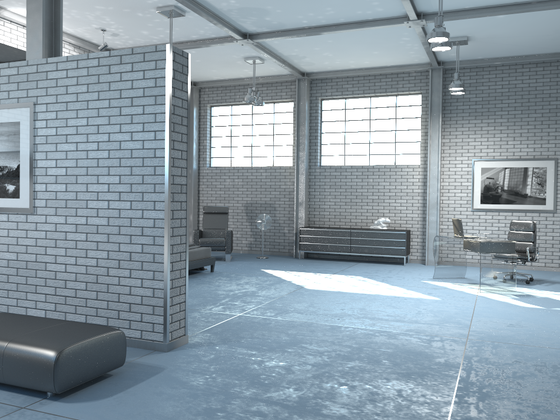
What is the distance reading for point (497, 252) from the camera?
7.34 meters

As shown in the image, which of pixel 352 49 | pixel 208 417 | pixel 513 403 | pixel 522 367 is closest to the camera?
pixel 208 417

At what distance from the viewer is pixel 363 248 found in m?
10.5

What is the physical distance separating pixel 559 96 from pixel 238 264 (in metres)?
6.77

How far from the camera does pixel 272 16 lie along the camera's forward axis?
7824mm

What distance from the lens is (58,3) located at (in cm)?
500

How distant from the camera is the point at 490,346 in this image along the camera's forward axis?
455 centimetres

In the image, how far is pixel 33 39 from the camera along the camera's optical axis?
4.84m

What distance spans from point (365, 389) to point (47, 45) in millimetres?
4170

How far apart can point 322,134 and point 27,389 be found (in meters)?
9.03

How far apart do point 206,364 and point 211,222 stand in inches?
285

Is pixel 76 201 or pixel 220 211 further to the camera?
pixel 220 211

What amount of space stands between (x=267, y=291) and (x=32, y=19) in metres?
4.23

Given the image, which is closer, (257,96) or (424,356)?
(424,356)

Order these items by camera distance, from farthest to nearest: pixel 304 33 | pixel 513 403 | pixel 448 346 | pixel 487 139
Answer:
1. pixel 487 139
2. pixel 304 33
3. pixel 448 346
4. pixel 513 403

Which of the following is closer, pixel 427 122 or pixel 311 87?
pixel 427 122

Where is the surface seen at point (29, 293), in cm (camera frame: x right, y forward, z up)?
(-231, 486, -77)

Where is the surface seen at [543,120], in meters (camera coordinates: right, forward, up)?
(4.93, 9.70, 1.67)

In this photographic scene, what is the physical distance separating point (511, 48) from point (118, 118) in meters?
7.55

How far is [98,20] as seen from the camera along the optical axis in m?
8.16

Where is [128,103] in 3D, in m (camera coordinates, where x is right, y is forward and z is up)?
(-1.27, 4.40, 0.89)

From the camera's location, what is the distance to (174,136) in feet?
14.1

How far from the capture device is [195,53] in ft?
32.6
